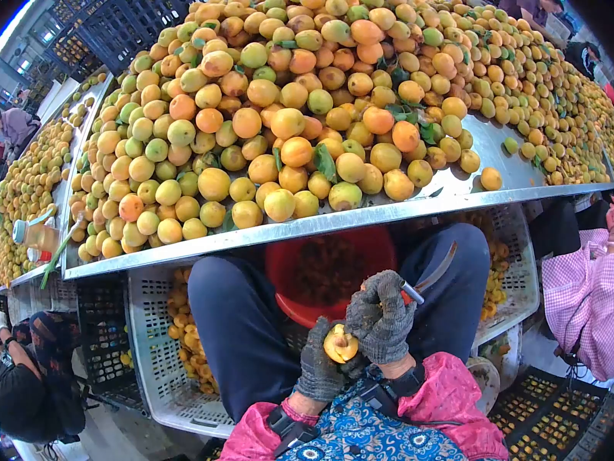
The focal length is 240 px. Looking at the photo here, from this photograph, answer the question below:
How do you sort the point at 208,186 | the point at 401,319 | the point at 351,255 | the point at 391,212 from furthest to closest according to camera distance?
the point at 351,255, the point at 208,186, the point at 391,212, the point at 401,319

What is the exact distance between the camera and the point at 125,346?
72.5 cm

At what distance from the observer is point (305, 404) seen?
0.888ft

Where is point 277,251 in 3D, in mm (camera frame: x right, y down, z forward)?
(-72, 52, 581)

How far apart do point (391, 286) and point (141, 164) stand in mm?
438

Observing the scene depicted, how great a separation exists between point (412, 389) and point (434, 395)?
0.034 meters

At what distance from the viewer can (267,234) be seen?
34.0cm

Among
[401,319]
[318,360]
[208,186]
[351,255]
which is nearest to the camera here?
[401,319]

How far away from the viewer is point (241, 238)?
1.114 feet

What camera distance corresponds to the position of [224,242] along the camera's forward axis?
1.112 feet

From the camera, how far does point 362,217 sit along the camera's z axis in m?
0.337

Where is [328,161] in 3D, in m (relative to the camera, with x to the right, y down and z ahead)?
(0.032, -0.102, 0.341)

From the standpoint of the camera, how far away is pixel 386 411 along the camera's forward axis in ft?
0.838

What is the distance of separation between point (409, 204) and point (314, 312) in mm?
374

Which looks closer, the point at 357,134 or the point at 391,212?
the point at 391,212

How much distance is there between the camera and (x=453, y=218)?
2.072 feet

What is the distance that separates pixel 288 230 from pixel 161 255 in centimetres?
22.3

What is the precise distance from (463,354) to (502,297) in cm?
51.7

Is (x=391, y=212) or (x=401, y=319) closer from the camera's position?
(x=401, y=319)

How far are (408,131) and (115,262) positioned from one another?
23.70 inches

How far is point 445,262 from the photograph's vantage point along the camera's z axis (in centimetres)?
21.5

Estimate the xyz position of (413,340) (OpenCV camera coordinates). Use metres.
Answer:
(0.172, 0.173, 0.322)
